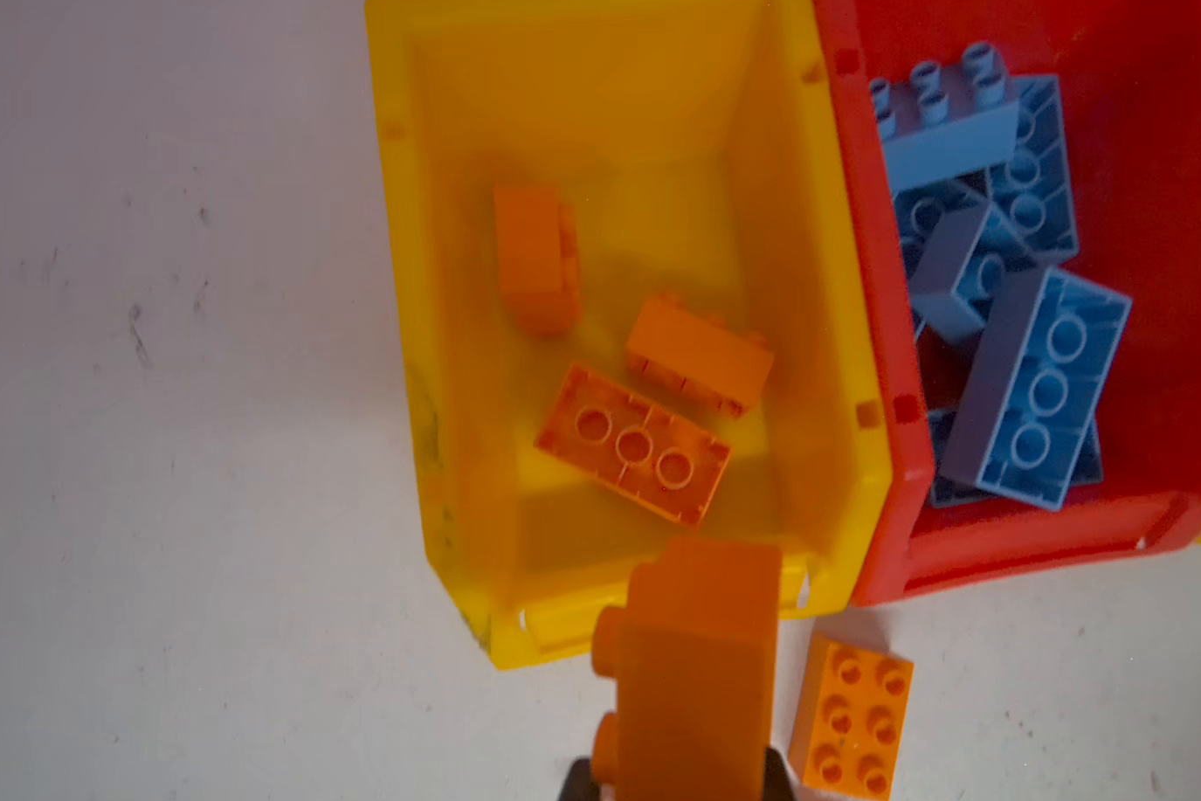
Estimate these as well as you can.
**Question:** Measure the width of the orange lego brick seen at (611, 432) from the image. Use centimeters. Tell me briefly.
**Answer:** Roughly 3.2 cm.

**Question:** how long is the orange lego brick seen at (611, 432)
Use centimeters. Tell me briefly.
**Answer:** That's around 6.3 cm.

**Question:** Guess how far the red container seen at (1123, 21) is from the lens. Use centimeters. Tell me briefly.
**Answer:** About 18.7 cm from the camera.

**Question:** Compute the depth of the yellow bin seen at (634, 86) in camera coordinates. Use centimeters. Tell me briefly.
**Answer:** Roughly 18.8 cm.

